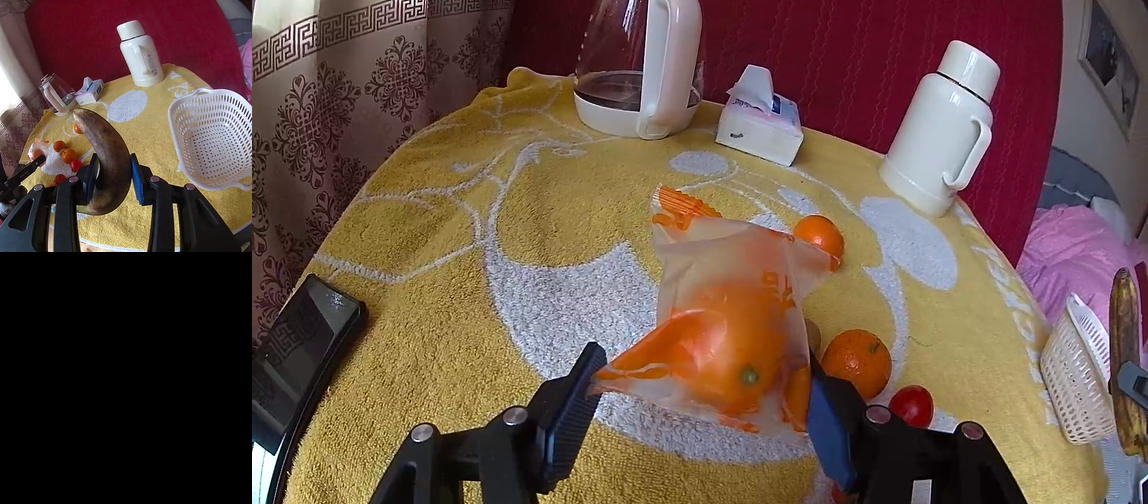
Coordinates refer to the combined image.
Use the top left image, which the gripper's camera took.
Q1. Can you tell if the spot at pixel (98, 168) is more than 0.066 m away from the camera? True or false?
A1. true

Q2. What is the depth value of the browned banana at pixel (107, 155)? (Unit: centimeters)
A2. It's about 10 cm away.

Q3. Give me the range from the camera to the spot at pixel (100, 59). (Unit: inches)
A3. That's 30 in.

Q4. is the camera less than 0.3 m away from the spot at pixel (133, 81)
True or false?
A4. false

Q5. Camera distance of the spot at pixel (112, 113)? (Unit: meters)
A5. It's roughly 0.36 m from the lens.

